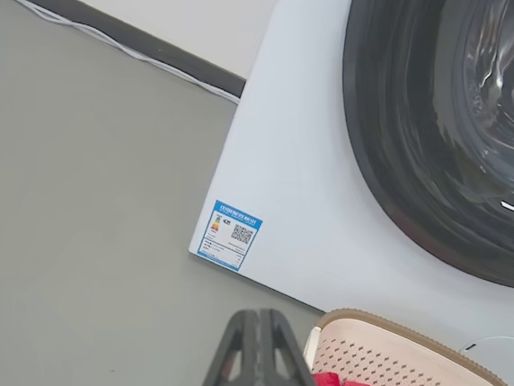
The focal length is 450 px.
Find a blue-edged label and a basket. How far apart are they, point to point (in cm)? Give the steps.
Blue-edged label: at (233, 226), depth: about 62.0 cm
Basket: at (360, 347), depth: about 58.6 cm
Gap in the image plane: about 23.5 cm
Depth gap = 62.0 - 58.6 = 3.4 cm
Distance = sqrt(gap in the image plane^2 + depth gap^2) = sqrt(23.5^2 + 3.4^2) = 23.7 cm
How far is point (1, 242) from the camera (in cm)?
59.8
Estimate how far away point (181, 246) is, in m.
0.709
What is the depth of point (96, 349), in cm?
55.1
